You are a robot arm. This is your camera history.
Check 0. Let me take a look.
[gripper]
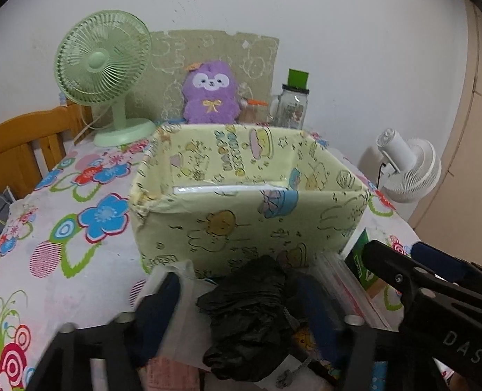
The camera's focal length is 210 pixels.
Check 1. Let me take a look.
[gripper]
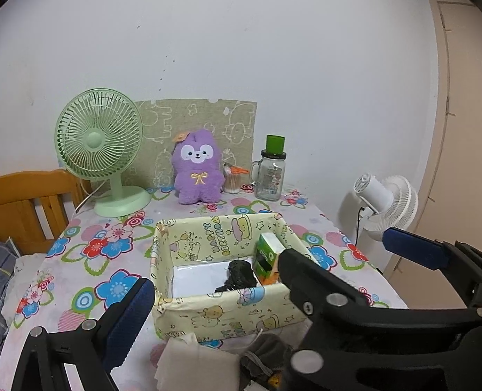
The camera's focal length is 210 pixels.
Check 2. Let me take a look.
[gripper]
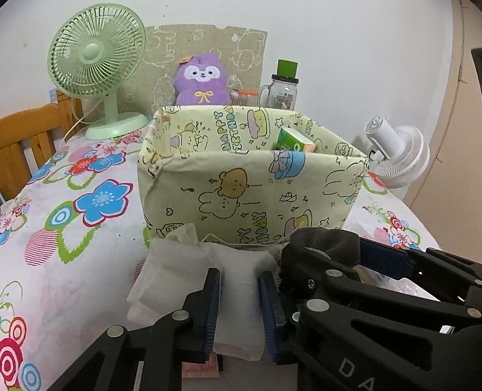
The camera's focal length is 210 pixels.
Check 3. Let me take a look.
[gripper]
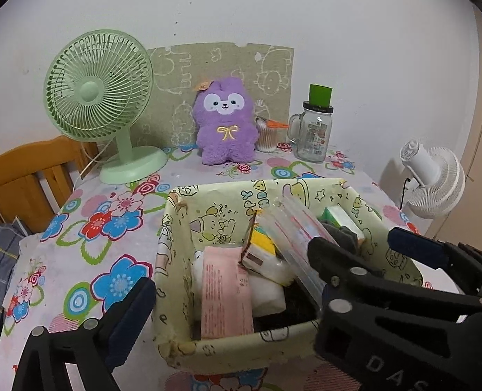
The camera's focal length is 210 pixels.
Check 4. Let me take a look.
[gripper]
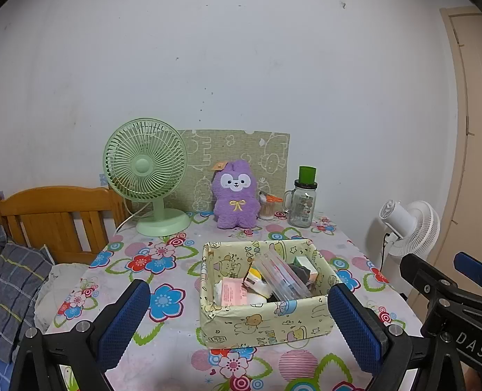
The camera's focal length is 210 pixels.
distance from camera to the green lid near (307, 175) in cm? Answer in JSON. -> {"estimate_cm": 61.5}
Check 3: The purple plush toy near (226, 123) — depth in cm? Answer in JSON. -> {"estimate_cm": 44.2}
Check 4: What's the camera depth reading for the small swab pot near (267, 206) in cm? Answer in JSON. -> {"estimate_cm": 68.8}
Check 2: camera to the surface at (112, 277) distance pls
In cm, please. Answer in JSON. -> {"estimate_cm": 15.4}
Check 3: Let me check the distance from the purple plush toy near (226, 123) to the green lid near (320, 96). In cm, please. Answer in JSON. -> {"estimate_cm": 22.0}
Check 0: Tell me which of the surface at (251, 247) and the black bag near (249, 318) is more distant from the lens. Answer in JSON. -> {"estimate": "surface at (251, 247)"}
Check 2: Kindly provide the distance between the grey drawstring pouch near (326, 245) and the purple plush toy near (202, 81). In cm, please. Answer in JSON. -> {"estimate_cm": 49.5}
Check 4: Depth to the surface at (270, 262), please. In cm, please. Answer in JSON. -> {"estimate_cm": 30.6}
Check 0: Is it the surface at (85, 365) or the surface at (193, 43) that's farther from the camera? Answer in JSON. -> {"estimate": "surface at (193, 43)"}
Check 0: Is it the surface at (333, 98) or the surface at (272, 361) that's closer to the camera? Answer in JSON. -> {"estimate": "surface at (272, 361)"}
